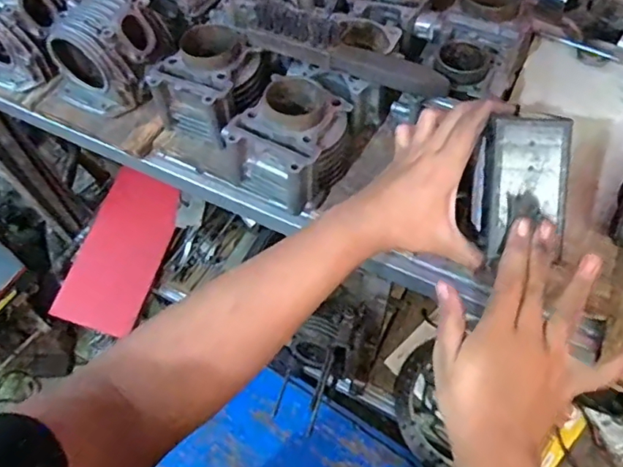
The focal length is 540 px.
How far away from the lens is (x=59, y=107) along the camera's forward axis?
670 mm

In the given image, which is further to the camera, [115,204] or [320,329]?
[115,204]

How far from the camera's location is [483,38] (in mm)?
609

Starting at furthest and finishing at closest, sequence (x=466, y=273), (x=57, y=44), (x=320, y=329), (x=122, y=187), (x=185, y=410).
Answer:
(x=122, y=187), (x=320, y=329), (x=57, y=44), (x=466, y=273), (x=185, y=410)

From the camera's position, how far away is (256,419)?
1064 mm

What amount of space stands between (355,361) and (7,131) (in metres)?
0.75

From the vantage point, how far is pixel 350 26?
2.106 feet

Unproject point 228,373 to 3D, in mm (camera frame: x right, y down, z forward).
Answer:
(-64, 104, 438)

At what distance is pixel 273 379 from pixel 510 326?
725 mm

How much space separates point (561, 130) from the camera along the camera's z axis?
410 millimetres

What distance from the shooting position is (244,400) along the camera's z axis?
106.6 cm

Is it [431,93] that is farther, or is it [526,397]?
[431,93]

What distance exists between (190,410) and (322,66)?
376 mm

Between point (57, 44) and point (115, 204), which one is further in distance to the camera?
point (115, 204)

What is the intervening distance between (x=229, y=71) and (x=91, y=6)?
0.599 ft

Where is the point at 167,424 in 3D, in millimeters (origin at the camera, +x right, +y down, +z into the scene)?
(-105, 137, 423)

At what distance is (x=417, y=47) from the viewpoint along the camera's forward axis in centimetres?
69.1

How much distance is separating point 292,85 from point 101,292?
84.5cm

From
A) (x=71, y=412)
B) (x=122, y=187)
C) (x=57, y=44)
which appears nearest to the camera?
(x=71, y=412)

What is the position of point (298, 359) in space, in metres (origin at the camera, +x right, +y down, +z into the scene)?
(-0.020, 0.205, 0.947)

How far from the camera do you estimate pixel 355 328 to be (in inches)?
35.64

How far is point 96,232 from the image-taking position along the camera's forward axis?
1.19 meters

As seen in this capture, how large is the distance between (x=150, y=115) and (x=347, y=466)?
0.71 metres
